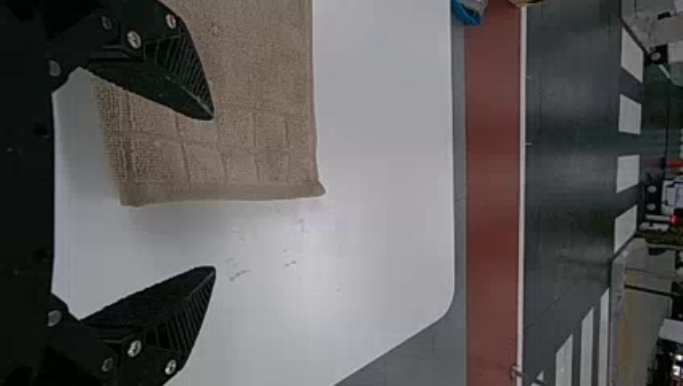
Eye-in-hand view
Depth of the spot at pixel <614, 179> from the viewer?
517.3 cm
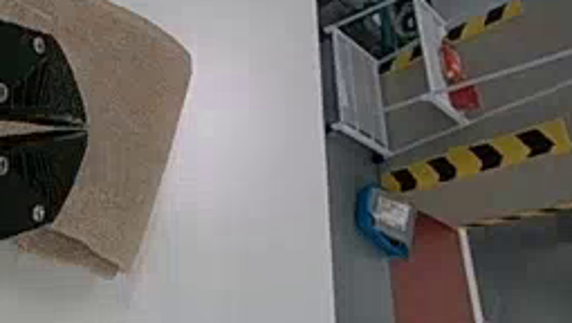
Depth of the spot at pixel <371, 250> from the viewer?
215.4 cm
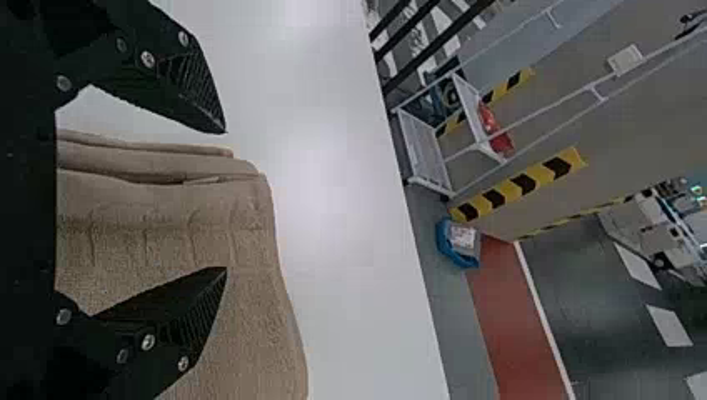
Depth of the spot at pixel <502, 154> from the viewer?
207.6 cm
